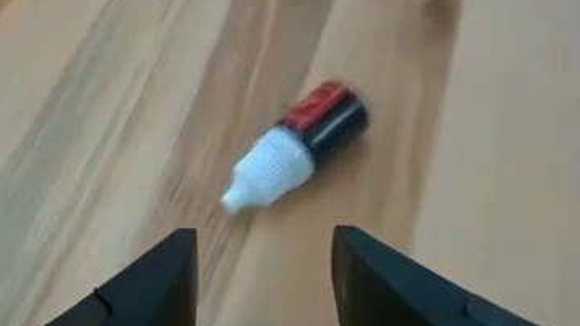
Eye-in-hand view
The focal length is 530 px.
> I'm trying to tell which is farther from the camera, the spot at x=318, y=31 or the spot at x=233, y=181. Reply in plain English.
Of the pair the spot at x=318, y=31 and the spot at x=233, y=181, the one farther out is the spot at x=318, y=31.
> I'm trying to tell which is farther from the camera, the spot at x=478, y=38 or the spot at x=391, y=279. Reply in plain English.
Of the pair the spot at x=478, y=38 and the spot at x=391, y=279, the one farther out is the spot at x=478, y=38.
> I'm trying to tell which is farther from the camera, the spot at x=349, y=72 or the spot at x=250, y=302. Reply in plain English.
Of the pair the spot at x=349, y=72 and the spot at x=250, y=302, the one farther out is the spot at x=349, y=72.
> From where this photo was taken, how far away is the spot at x=277, y=116? Reply in plain English.
The range from the camera to the spot at x=277, y=116 is 0.171 m.
> Between the spot at x=233, y=181 and the spot at x=349, y=72, how far is it? Reply in plain English.
distance from the spot at x=349, y=72 to the spot at x=233, y=181 is roughly 0.060 m
> Between the spot at x=391, y=279 and the spot at x=250, y=302, how far is it? Reply in plain English.
The straight-line distance between the spot at x=250, y=302 and the spot at x=391, y=279 is 0.068 m.
